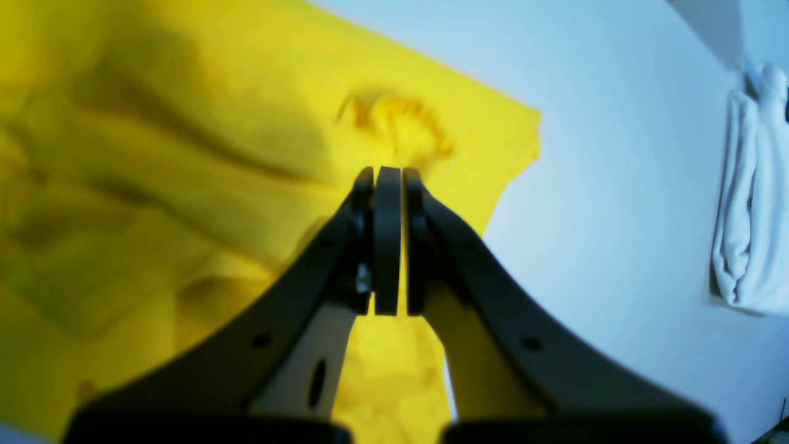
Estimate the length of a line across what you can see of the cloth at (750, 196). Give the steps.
Real size ≈ 22.2 cm
Edges: (750, 98), (750, 309)
Size in pixels = 309 - 98 = 211 px
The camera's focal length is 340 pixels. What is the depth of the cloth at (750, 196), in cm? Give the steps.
Depth = focal length × real size / size in pixels = 340 × 22.2 / 211 = 35.8 cm
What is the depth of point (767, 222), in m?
0.339
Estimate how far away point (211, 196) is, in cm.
16.3
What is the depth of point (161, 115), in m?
0.156
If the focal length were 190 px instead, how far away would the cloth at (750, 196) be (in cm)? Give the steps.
Depth = focal length × real size / size in pixels = 190 × 22.2 / 211 = 20.0 cm
